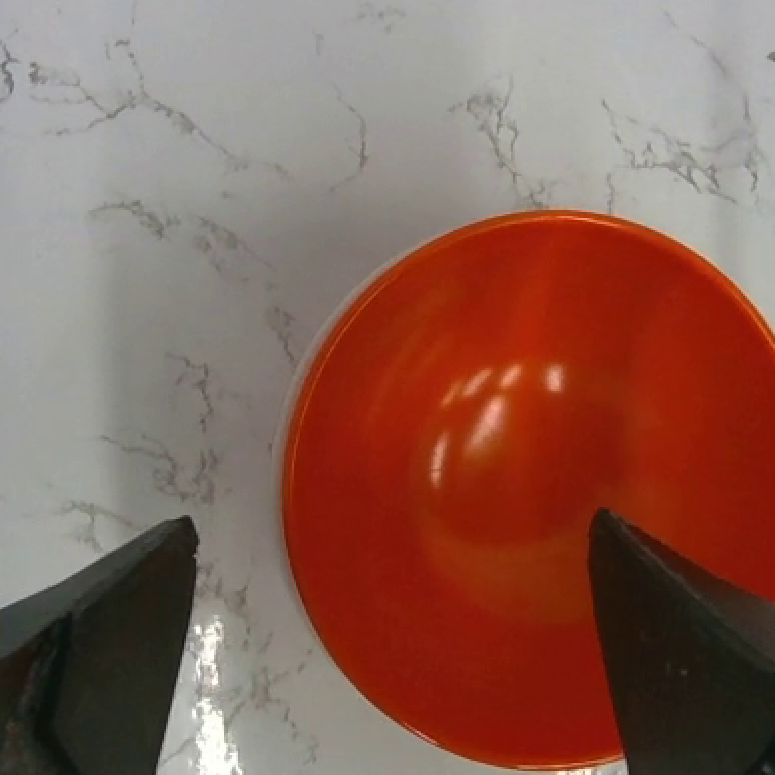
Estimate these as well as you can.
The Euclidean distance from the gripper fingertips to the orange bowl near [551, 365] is 70 millimetres.
